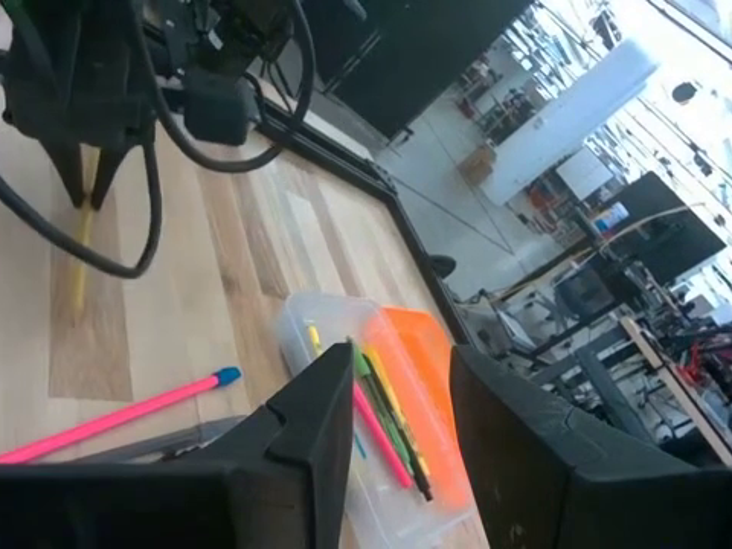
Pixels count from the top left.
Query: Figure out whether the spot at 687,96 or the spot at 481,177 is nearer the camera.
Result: The spot at 687,96 is closest.
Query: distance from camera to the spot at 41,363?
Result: That's 0.262 meters.
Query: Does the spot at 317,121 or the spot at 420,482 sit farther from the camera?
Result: The spot at 317,121 is the more distant one.
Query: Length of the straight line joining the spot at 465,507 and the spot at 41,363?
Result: Estimated: 0.343 meters.
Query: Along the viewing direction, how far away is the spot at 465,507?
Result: 0.424 meters from the camera.
